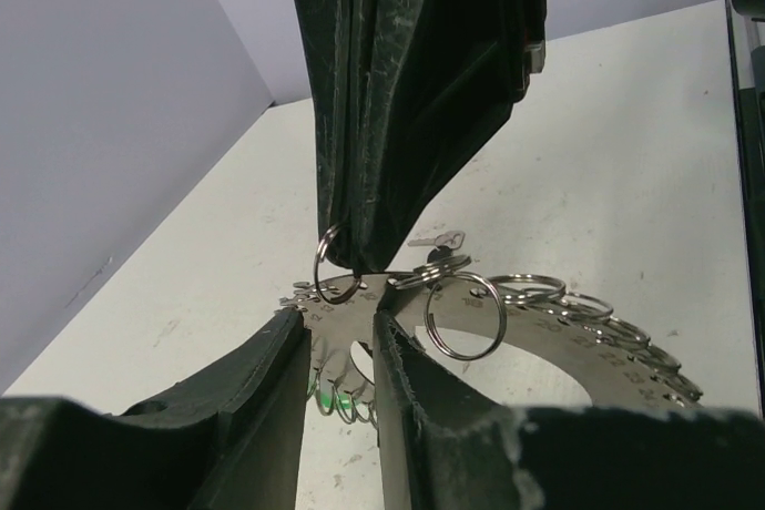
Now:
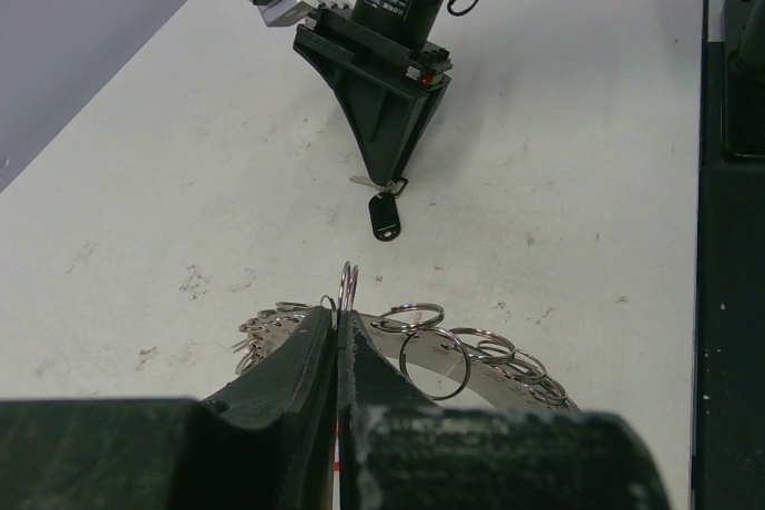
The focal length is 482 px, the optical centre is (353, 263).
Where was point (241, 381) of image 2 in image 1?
on the gripper
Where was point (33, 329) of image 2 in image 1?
[122, 397]
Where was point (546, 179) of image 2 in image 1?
[586, 227]
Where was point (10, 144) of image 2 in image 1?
[113, 245]
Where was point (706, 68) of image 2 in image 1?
[740, 112]
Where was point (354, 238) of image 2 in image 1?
hidden
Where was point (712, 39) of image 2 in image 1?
[743, 86]
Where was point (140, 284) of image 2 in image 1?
[214, 352]
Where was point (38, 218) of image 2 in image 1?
[132, 303]
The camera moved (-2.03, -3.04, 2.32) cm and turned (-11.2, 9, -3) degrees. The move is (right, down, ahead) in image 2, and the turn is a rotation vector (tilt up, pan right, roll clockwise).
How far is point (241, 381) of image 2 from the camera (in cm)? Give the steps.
Same point in image 1: it moves with the camera, so can't triangulate
Depth by eye ≈ 8.8 cm
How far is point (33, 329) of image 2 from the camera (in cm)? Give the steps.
Same point in image 1: (122, 397)
Lens distortion: small
Corrected for the turn = (122, 397) rotated by (11.2, -9, 3) degrees = (26, 292)
Shift in y = 292 − 329 = -37 px
Pixels from centre = 292 − 263 = 29 px
Depth = (focal length × move down − pixels from centre × move ahead) ÷ shift = (482 × (-3.04) − 29 × 2.32) ÷ (-37) = (-1465.28 − 67.28) ÷ (-37) = -1532.56 ÷ (-37) = 41.4 cm
